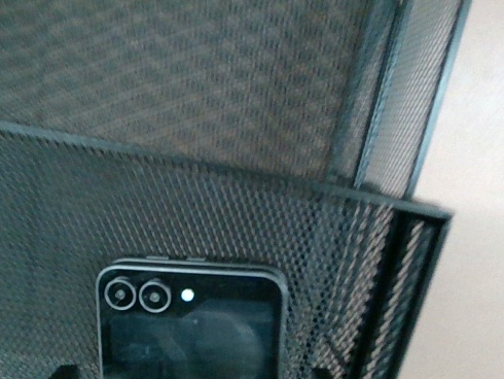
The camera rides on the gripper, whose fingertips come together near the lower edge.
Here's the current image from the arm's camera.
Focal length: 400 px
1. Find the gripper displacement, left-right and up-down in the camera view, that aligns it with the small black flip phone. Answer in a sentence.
Getting the TCP in line with the small black flip phone takes 0.3 centimetres left and 0.9 centimetres up.
